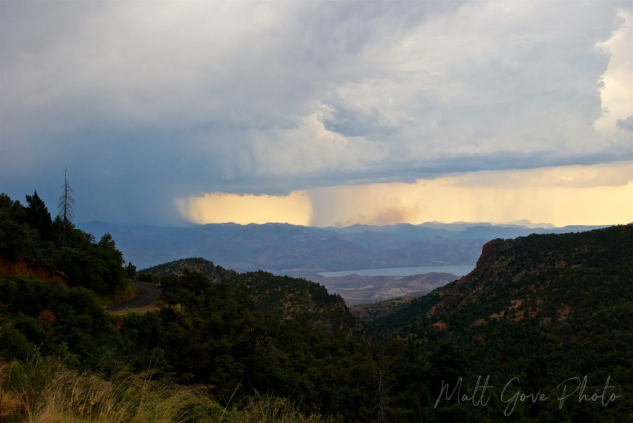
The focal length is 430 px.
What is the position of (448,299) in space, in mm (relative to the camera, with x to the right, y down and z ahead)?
(23827, 15959, 77250)

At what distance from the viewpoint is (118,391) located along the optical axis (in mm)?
8547

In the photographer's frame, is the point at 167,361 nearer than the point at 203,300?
Yes

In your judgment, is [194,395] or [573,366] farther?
[573,366]

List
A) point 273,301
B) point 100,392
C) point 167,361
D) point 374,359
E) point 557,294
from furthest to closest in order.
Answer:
point 273,301 > point 557,294 > point 374,359 > point 167,361 > point 100,392

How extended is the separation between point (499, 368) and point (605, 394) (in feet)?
42.3

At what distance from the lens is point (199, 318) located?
30656mm

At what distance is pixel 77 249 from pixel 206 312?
433 inches

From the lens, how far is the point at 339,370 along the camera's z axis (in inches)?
1086

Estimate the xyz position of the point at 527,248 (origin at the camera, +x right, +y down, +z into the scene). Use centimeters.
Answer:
(3531, 620, 7156)

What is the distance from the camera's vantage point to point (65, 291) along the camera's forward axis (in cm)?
2191

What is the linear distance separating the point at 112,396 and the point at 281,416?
11.3 feet

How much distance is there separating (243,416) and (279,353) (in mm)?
17335

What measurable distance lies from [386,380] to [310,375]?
6.14 meters

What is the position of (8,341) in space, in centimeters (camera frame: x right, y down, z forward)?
(-934, 393, 1297)

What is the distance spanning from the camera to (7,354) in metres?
11.7

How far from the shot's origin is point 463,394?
28125 millimetres

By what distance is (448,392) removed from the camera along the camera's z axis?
2933cm

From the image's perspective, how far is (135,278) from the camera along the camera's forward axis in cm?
5056

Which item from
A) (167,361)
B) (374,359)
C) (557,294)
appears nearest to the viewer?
(167,361)

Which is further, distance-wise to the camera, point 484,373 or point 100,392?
point 484,373

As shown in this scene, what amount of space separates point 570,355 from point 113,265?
126ft

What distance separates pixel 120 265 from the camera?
37.2 m
